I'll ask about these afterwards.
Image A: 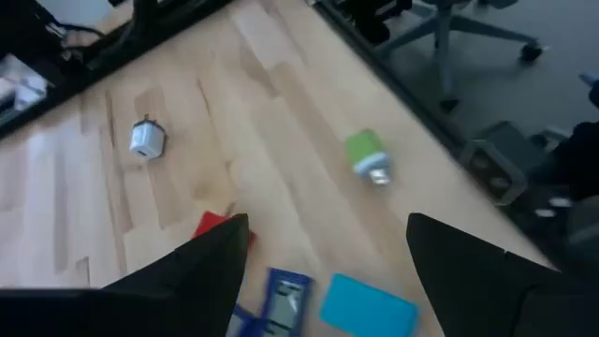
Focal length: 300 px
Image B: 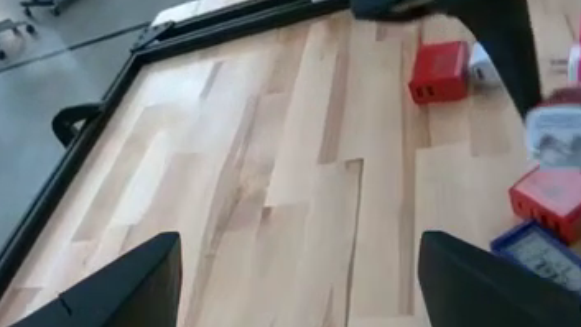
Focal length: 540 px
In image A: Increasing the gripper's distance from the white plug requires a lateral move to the right.
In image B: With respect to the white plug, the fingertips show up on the left side of the frame.
